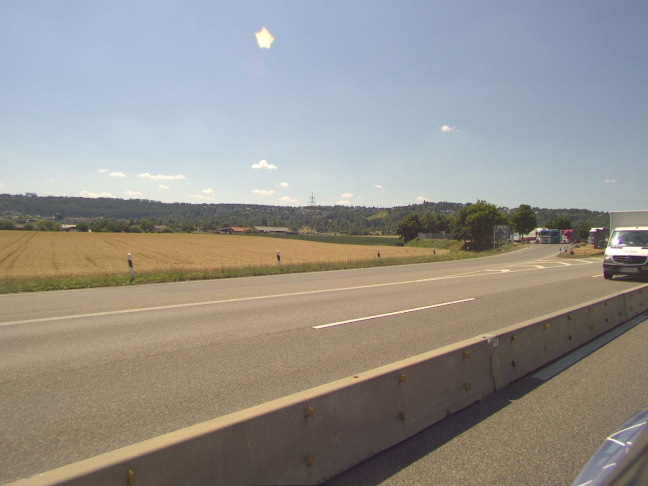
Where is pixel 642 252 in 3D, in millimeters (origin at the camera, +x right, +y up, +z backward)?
(12863, -346, -17200)

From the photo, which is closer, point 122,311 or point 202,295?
point 122,311

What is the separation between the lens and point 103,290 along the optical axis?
1161 cm

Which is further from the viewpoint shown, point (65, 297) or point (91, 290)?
point (91, 290)

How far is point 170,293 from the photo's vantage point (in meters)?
11.0

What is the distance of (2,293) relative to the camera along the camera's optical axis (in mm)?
10626

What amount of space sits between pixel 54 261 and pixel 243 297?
32.7m

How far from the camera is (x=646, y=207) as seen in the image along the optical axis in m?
19.1

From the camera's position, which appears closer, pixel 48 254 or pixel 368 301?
pixel 368 301

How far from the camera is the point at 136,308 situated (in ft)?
28.6

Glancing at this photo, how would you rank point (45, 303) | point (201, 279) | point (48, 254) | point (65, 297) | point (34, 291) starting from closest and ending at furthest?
point (45, 303) < point (65, 297) < point (34, 291) < point (201, 279) < point (48, 254)

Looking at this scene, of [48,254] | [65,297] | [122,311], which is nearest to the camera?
[122,311]

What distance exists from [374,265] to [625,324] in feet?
54.7

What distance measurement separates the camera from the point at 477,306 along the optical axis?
961 centimetres

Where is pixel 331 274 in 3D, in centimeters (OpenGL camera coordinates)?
(30, -135, -1820)

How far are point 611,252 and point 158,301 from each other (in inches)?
725

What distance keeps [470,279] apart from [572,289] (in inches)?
148

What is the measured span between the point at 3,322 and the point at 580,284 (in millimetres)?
16885

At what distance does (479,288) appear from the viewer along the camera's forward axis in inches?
523

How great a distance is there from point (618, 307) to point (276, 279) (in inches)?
414

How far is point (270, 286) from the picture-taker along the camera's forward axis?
1304 cm

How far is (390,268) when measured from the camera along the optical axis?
22267mm

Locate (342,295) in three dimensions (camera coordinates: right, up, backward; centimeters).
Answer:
(49, -140, -1133)
